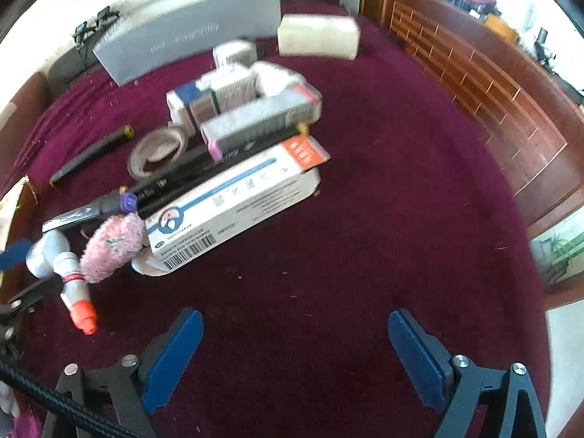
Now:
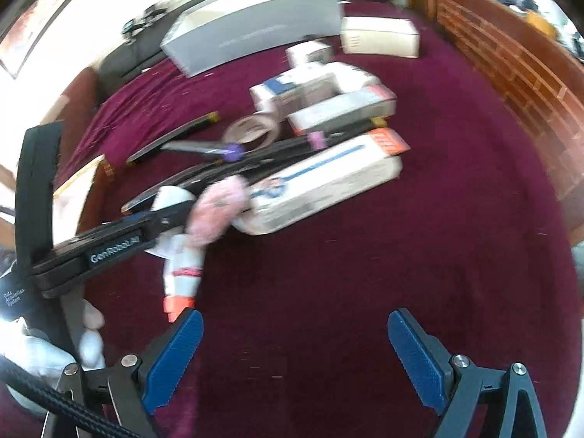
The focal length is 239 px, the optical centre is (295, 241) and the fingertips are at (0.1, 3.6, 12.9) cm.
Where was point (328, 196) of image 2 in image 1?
[234, 224]
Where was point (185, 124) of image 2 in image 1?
[103, 140]
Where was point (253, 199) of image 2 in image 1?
[150, 235]
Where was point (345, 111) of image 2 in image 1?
[262, 117]
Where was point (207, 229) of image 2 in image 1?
[97, 274]
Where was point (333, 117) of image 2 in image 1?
[247, 126]
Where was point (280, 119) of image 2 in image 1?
[194, 131]
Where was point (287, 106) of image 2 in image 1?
[203, 115]
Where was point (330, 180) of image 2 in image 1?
[231, 206]
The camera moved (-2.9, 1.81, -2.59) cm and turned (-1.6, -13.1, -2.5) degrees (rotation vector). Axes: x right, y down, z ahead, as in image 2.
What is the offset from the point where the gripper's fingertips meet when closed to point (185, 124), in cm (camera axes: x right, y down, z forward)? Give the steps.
Match in image 1: (103, 140)
Lens distortion: too large to triangulate
Estimated depth ≈ 25.0 cm
Right of the camera ≈ -13.7 cm
Down from the camera ≈ -14.6 cm
Offset = (right, down, depth) − fingertips = (-13.7, -14.6, 25.0) − (0.1, 3.6, 12.9) = (-13.8, -18.2, 12.1) cm
Is that point where the fingertips would close? no
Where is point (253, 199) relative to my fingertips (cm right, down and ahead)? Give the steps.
Match in image 1: (150, 235)
Lens distortion: too large to triangulate
Estimated depth ≈ 17.5 cm
Right of the camera = (x − centre x) × depth ÷ focal length = (253 − 295) × 17.5 ÷ 239 = -3.1 cm
Down from the camera = (y − centre y) × depth ÷ focal length = (199 − 241) × 17.5 ÷ 239 = -3.1 cm
Offset = (right, down, depth) − fingertips = (-3.1, -3.1, 17.5) − (0.1, 3.6, 12.9) = (-3.2, -6.7, 4.6) cm
Is that point where the fingertips would close? no
